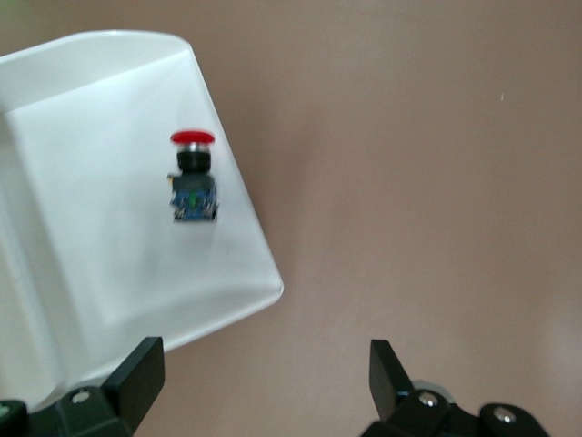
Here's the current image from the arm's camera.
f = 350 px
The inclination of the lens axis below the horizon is 83 deg.
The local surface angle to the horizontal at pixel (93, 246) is 6 deg.
